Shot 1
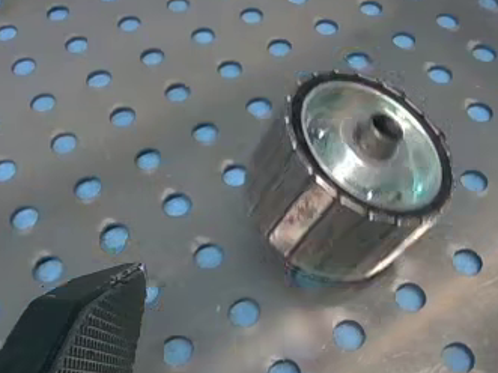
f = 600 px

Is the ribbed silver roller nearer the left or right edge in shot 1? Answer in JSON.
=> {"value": "right"}
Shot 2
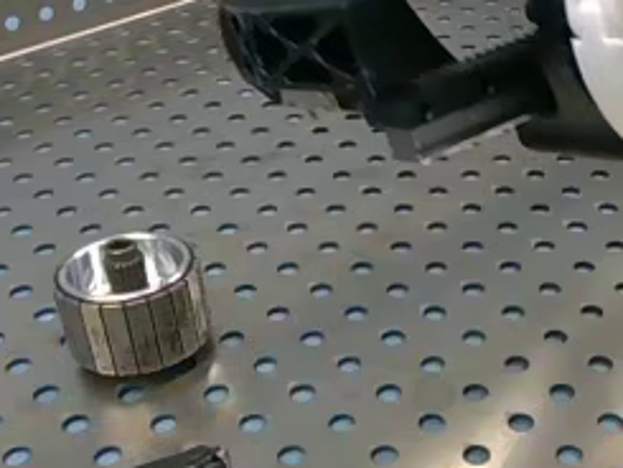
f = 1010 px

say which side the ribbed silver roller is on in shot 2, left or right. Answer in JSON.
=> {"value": "left"}
